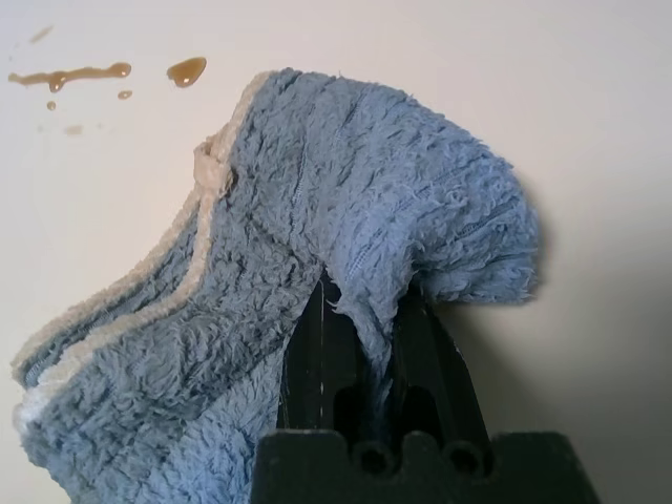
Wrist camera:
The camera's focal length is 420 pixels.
Of the blue-grey rag seen at x=390, y=189 and the spot at x=226, y=181, the one with the larger depth is the spot at x=226, y=181.
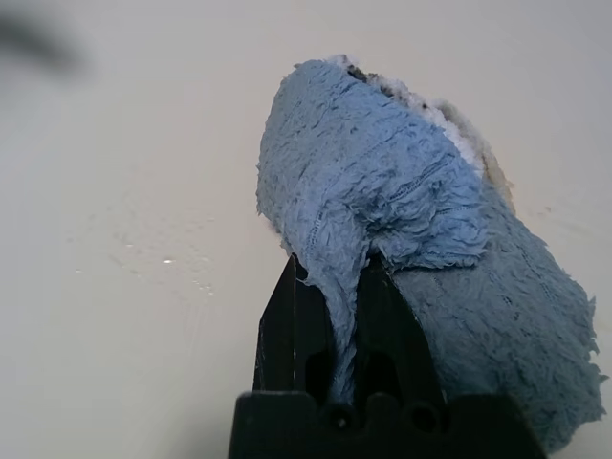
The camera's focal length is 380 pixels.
Of the spot at x=162, y=243 and the spot at x=304, y=15, the one with the larger depth is the spot at x=304, y=15.
